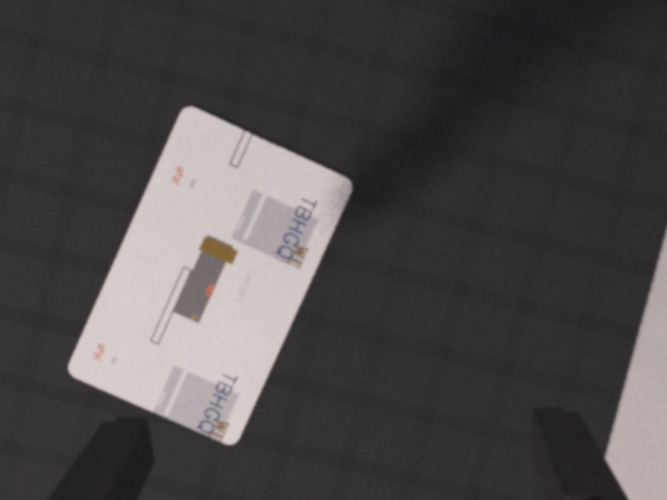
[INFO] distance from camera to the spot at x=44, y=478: 21.3cm
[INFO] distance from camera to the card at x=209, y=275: 21.0cm
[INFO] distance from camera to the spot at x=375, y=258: 20.9cm
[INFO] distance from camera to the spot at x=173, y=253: 21.0cm
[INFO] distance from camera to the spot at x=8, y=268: 21.3cm
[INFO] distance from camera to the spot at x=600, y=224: 20.6cm
